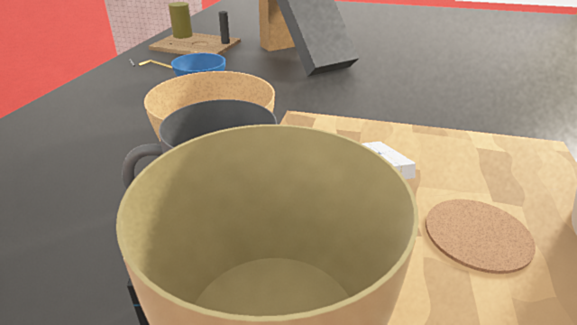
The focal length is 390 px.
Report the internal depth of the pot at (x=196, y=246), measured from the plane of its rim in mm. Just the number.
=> 121
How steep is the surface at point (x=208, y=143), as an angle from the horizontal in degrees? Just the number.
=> 90
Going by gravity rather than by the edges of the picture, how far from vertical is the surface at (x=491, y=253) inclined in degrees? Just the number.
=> 90
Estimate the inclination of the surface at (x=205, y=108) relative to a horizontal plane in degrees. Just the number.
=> 90
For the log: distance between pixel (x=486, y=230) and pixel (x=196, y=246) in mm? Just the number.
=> 264
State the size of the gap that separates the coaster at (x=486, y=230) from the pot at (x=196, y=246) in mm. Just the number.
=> 96
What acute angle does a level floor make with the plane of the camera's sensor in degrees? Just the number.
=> 56
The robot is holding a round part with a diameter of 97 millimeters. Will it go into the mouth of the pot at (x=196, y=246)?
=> Yes.
